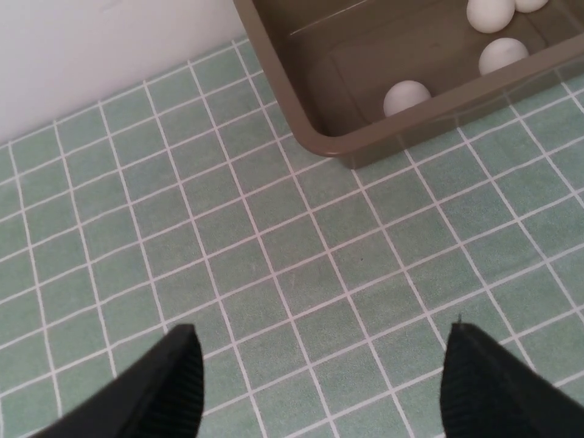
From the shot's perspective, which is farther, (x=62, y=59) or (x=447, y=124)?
(x=62, y=59)

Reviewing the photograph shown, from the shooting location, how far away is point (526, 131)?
1.471ft

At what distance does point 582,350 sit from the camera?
37.5 cm

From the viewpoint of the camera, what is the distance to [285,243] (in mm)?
450

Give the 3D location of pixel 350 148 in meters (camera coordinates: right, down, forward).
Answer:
(0.040, -0.048, 0.370)

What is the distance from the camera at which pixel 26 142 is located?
1.791ft

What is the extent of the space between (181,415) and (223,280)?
1.136 feet

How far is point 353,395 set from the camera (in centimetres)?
39.2

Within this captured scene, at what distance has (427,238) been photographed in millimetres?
429

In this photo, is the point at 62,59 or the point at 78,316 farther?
the point at 62,59

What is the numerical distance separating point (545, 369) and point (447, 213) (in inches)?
5.28

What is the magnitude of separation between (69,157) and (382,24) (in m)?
0.321

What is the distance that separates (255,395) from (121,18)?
1.114 feet

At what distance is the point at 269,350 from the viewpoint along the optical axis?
41.7cm

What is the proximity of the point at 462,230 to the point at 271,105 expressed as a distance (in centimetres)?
20.7

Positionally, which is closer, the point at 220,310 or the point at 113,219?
the point at 220,310

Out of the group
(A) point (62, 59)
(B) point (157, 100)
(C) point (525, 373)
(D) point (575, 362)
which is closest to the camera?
(C) point (525, 373)

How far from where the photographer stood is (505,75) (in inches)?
14.51

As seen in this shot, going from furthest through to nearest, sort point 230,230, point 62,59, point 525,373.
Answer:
point 62,59, point 230,230, point 525,373

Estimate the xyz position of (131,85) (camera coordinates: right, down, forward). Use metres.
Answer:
(-0.158, -0.132, 0.551)

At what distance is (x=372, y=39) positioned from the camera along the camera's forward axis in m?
0.514

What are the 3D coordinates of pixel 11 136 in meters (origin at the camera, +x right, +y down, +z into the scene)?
(-0.276, -0.081, 0.553)

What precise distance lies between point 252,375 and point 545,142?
0.978 feet
